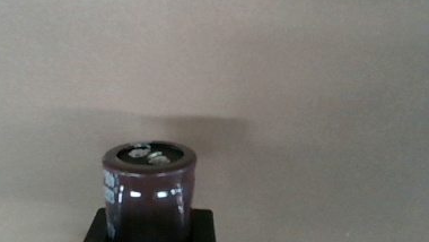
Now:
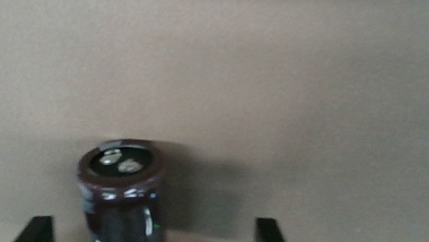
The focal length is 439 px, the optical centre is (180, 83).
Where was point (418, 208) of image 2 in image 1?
[400, 215]
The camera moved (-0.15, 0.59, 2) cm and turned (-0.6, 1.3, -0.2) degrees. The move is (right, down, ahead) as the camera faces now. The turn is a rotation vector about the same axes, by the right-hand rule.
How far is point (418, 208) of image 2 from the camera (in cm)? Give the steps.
Same point in image 1: (400, 215)
Lens distortion: small
With the camera's turn undone = (400, 215) rotated by (0.6, -1.3, 0.2) degrees = (387, 209)
Parallax in x = 387 - 418 = -31 px
Pixels from centre = 387 - 180 = 207 px
Depth = (focal length × move right - pixels from centre × move ahead) / parallax = (439 × (-0.15) - 207 × 2) / (-31) = (-65.85 - 414) / (-31) = -479.85 / (-31) = 15.5 cm
